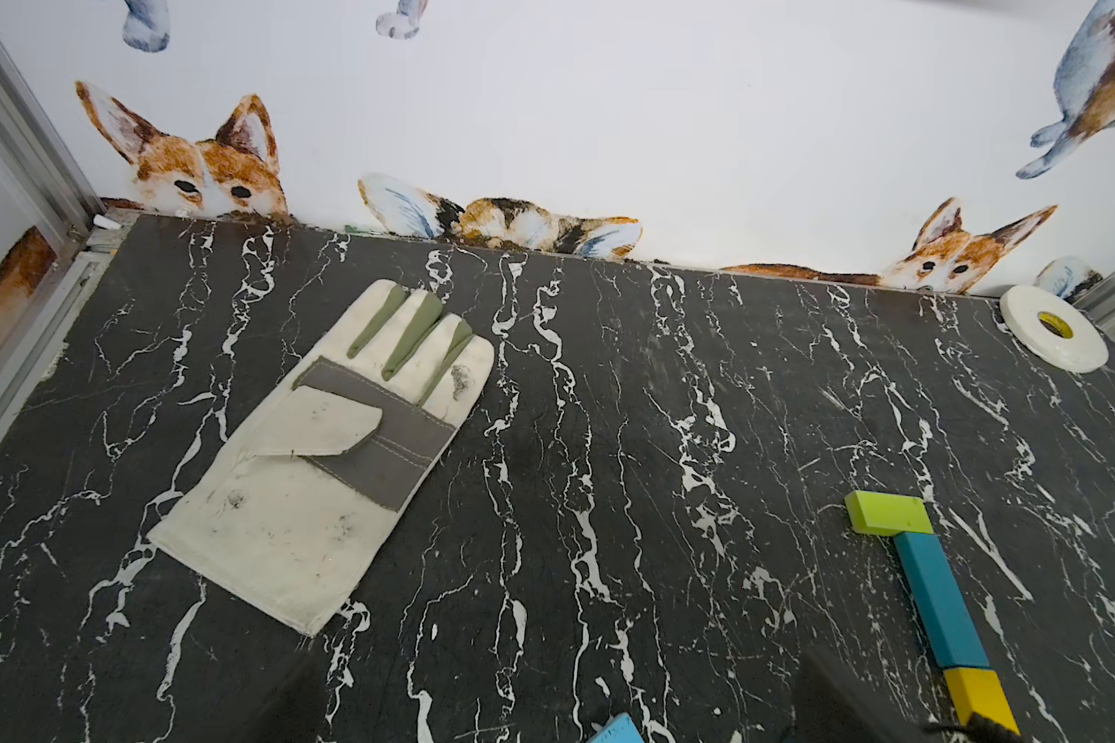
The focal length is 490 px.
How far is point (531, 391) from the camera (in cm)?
41.3
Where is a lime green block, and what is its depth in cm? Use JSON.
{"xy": [883, 515], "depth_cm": 39.3}
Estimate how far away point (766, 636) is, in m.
0.340
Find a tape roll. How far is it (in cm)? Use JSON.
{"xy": [1053, 329], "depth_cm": 59.2}
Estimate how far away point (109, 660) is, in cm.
26.8
